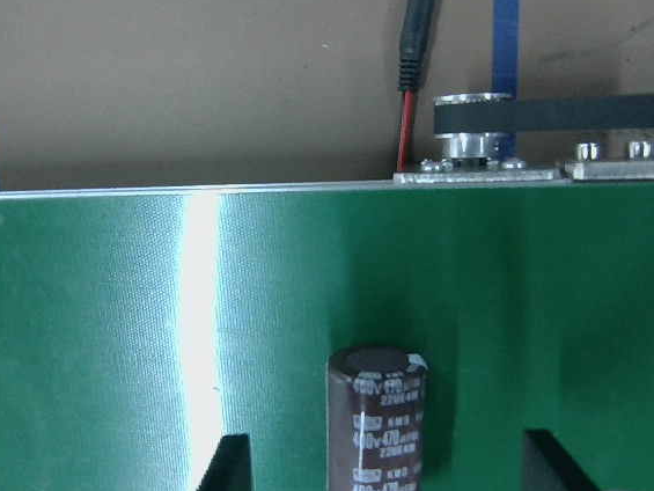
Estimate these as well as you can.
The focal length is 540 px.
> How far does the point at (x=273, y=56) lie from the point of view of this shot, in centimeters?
22.9 cm
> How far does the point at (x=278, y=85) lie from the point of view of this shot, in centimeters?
23.1 cm
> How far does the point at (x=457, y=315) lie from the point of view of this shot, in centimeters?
17.0 cm
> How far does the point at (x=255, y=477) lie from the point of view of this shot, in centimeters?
19.4 cm
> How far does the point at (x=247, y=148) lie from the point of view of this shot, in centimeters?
23.8 cm
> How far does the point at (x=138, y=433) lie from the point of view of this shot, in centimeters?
20.0 cm
